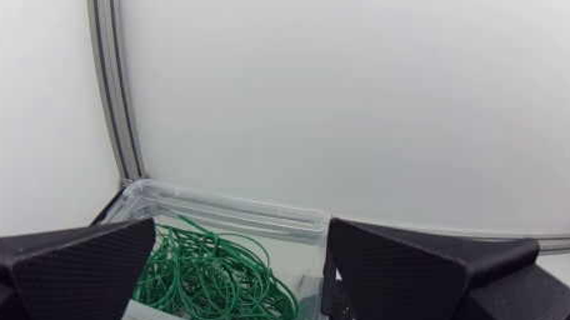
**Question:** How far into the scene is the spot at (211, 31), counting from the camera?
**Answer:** 38.8 cm

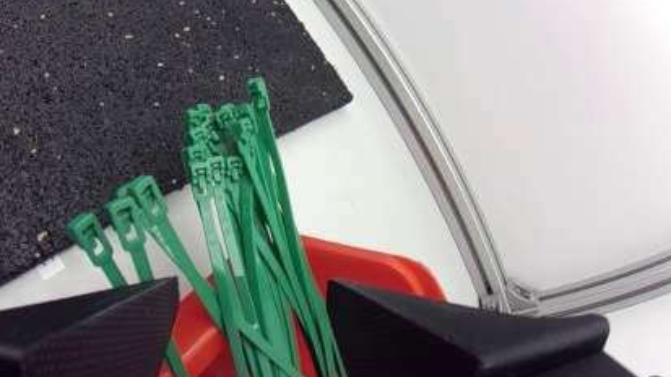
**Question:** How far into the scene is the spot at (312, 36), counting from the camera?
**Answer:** 39.4 cm

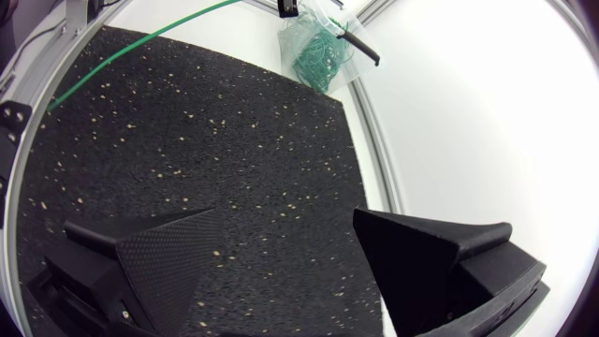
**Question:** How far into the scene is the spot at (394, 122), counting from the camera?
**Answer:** 53.3 cm

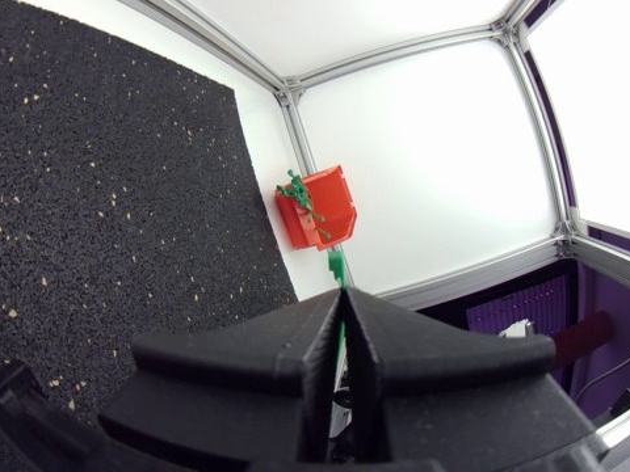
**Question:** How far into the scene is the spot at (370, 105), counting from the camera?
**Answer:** 81.2 cm

